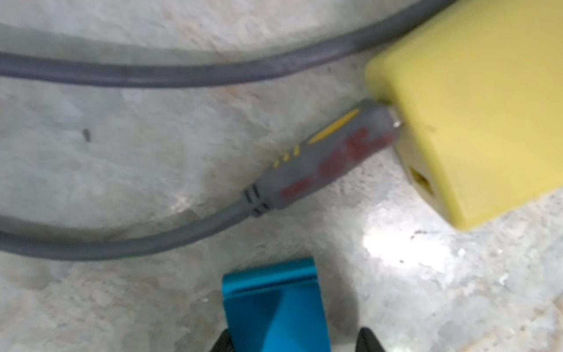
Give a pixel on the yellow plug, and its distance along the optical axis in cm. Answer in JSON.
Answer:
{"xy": [516, 85], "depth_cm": 5.3}

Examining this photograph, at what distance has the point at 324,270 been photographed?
0.299 feet

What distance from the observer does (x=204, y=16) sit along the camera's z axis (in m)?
0.072

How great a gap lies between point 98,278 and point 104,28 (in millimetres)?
67

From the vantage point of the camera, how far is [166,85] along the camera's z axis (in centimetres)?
7.3

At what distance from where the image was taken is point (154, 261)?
9.1 centimetres

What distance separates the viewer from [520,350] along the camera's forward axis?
9.9 cm

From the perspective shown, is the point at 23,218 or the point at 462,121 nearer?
the point at 462,121

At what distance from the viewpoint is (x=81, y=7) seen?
72mm

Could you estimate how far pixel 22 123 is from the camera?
0.080m

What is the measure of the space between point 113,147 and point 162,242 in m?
0.027

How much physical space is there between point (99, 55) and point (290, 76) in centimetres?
4.7

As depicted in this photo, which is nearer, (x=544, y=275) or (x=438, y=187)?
(x=438, y=187)

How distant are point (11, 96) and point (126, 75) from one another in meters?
0.031

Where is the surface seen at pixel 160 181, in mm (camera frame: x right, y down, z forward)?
(-34, 1, 84)

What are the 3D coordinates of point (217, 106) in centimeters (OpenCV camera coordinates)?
(-1.7, -1.7, 7.8)

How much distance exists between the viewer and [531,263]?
0.090m

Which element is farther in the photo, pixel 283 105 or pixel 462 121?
pixel 283 105
